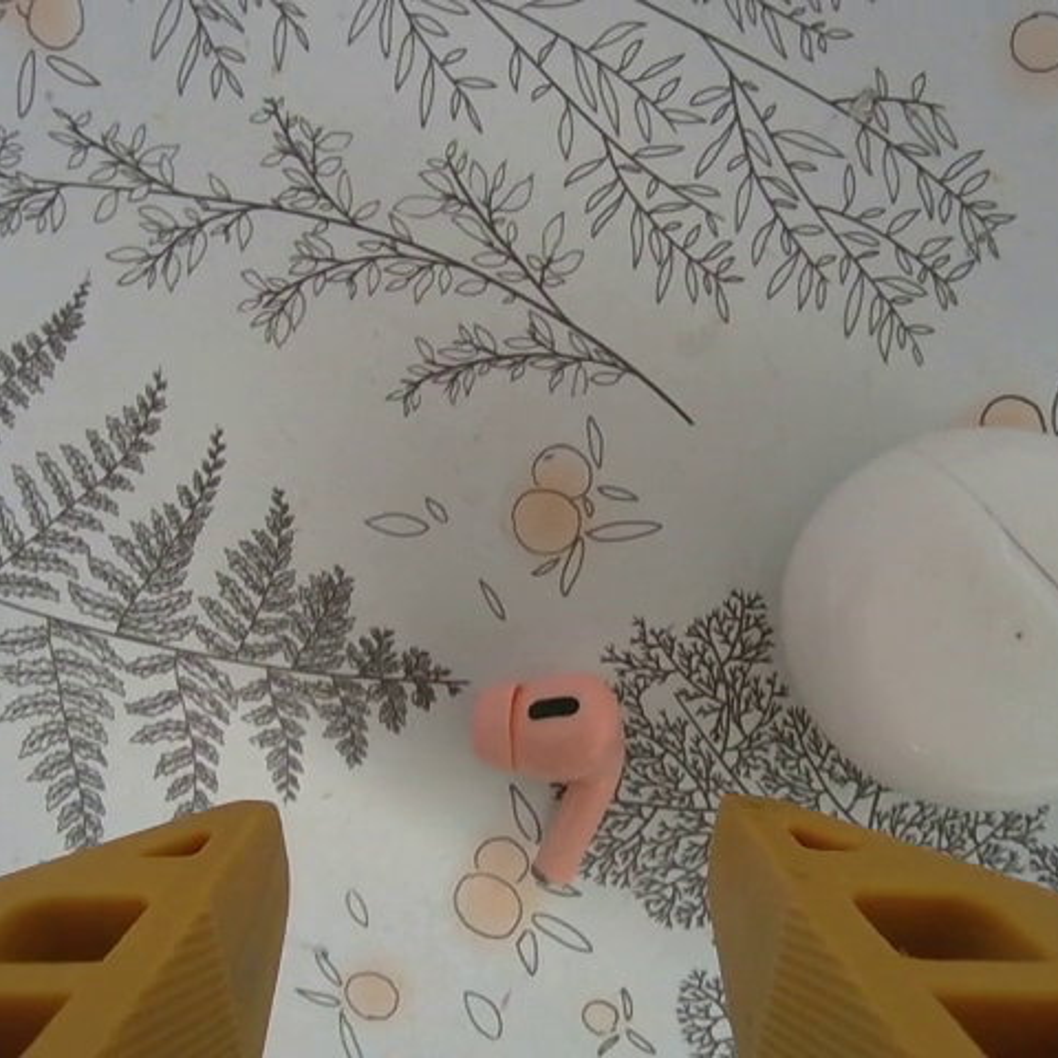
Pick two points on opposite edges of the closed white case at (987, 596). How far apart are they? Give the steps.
Physical size ≈ 4.7 cm
Edge pixels: (987, 428), (987, 807)
Size in the image = 807 - 428 = 379 px
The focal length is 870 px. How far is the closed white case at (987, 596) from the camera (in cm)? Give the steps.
Depth = focal length × physical size / size in the image = 870 × 4.7 / 379 = 10.8 cm
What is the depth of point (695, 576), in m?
0.127
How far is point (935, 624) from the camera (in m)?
0.105
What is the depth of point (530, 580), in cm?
12.9
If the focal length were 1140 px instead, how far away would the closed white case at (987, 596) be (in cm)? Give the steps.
Depth = focal length × physical size / size in the image = 1140 × 4.7 / 379 = 14.1 cm
